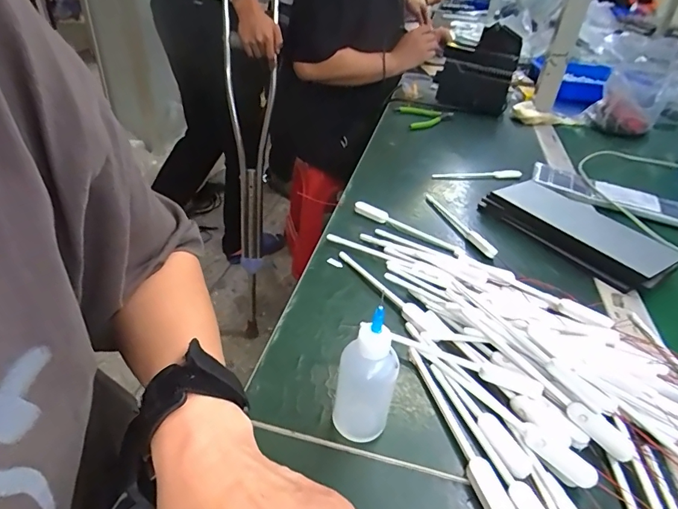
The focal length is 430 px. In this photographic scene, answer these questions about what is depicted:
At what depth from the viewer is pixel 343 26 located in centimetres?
107.9

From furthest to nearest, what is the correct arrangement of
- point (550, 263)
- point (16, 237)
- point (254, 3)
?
point (254, 3) → point (550, 263) → point (16, 237)

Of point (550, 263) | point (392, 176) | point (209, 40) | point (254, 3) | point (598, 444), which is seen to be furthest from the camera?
point (209, 40)

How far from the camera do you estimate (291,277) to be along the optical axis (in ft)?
4.991

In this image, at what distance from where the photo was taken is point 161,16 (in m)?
1.151

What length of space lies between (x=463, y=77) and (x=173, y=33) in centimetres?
78.0

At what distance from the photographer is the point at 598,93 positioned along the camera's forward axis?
0.978 meters

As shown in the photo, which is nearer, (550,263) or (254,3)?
(550,263)

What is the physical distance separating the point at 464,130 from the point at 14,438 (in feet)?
2.660

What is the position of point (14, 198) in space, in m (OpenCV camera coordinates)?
(-0.144, -0.025, 0.193)

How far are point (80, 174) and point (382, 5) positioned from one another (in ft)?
3.609

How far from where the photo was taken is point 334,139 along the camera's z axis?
4.096 feet

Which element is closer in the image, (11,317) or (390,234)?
(11,317)

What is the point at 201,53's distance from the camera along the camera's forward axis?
3.730ft

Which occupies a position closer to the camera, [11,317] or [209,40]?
[11,317]

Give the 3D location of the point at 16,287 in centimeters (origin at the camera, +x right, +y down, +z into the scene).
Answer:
(-14.4, 1.5, 19.4)

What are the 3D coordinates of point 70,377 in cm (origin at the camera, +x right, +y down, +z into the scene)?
(-13.9, 6.4, 22.5)

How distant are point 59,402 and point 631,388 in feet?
1.204

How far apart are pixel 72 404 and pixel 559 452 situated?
11.39 inches

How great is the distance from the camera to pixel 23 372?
202 mm

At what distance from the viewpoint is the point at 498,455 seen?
0.291 meters

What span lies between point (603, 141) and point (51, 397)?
976 mm

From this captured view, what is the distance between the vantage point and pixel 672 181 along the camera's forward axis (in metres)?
0.760
